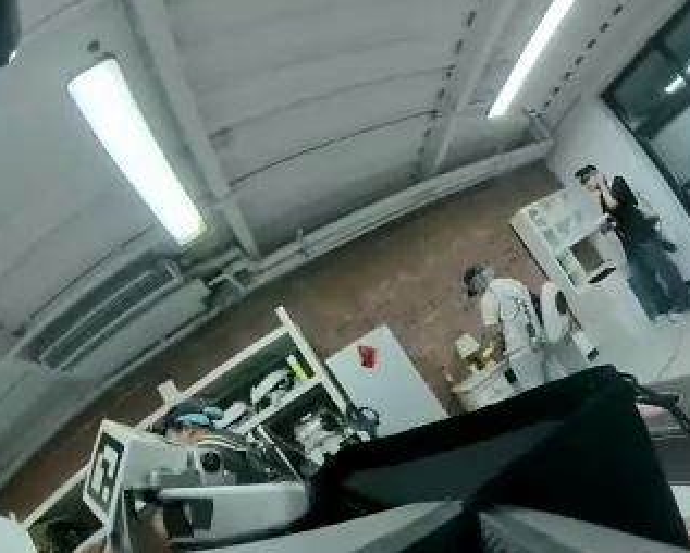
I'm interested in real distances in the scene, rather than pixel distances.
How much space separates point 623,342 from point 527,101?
290.3cm

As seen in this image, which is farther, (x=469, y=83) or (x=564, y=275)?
(x=564, y=275)

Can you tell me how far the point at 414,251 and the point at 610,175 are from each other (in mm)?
2584

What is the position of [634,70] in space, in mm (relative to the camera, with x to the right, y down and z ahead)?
(2858, -2528, 2512)

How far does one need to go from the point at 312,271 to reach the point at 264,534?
3.156 metres

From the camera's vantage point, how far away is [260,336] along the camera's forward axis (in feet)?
10.075

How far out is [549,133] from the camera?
3634 mm

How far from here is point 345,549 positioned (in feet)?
0.210

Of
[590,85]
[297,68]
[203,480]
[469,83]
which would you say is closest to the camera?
[203,480]

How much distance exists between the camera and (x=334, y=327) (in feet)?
10.058

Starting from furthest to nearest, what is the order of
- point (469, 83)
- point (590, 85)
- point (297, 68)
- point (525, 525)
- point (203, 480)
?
point (590, 85)
point (469, 83)
point (297, 68)
point (203, 480)
point (525, 525)

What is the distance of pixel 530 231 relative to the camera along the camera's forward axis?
323.4 centimetres

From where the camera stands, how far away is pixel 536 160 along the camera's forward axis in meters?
3.788

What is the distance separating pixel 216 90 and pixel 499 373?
274.9 cm

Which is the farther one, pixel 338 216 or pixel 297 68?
pixel 338 216

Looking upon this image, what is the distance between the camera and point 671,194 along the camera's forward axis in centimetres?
243.5

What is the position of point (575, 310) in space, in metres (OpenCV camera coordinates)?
(2.391, 0.284, 2.878)

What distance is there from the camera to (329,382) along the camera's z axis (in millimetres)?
2248

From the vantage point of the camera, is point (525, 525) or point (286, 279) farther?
point (286, 279)

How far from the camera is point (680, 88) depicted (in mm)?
2093

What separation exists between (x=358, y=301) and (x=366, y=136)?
1.447m

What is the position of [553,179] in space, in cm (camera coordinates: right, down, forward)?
(260.0, -140.6, 372.8)

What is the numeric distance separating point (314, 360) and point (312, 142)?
5.256 ft
